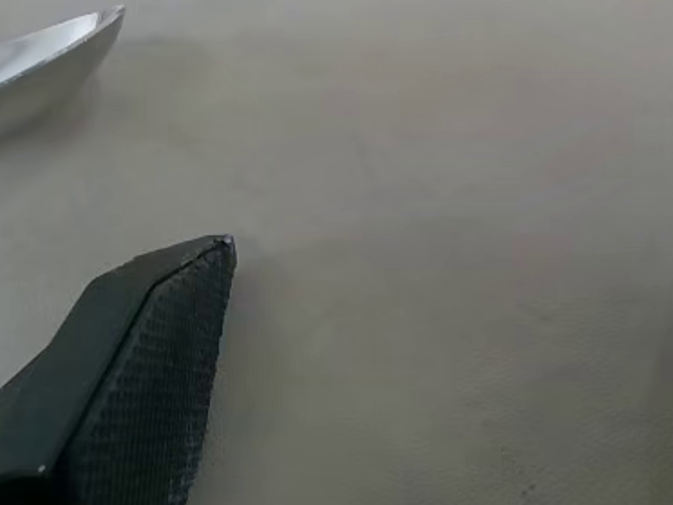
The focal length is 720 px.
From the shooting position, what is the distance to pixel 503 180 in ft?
0.386

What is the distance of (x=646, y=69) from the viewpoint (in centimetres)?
13.4

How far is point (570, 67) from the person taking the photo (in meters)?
0.135

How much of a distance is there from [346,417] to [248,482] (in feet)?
0.048

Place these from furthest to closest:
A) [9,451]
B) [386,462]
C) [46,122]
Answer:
[46,122]
[386,462]
[9,451]

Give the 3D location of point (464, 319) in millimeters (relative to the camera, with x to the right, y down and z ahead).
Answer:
(18, 10, 103)

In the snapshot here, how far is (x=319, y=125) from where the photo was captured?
0.127 m

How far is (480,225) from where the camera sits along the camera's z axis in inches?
4.42

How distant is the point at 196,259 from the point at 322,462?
0.030 meters

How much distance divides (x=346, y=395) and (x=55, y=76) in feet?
0.233

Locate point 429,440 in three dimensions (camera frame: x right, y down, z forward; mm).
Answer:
(12, 24, 93)

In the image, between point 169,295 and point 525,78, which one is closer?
point 169,295

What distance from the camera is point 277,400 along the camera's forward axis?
0.319 feet

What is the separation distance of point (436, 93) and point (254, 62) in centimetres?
3.6

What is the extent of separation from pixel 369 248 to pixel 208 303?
31mm

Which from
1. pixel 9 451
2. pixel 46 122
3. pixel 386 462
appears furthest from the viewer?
pixel 46 122

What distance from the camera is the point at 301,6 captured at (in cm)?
14.9

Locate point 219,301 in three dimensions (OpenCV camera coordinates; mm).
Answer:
(-14, 6, 92)

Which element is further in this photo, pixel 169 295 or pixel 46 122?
pixel 46 122

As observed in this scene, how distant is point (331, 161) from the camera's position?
0.122 metres

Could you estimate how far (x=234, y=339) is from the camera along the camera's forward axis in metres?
0.103

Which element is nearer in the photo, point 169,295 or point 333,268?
point 169,295

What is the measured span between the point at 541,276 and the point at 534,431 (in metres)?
0.025
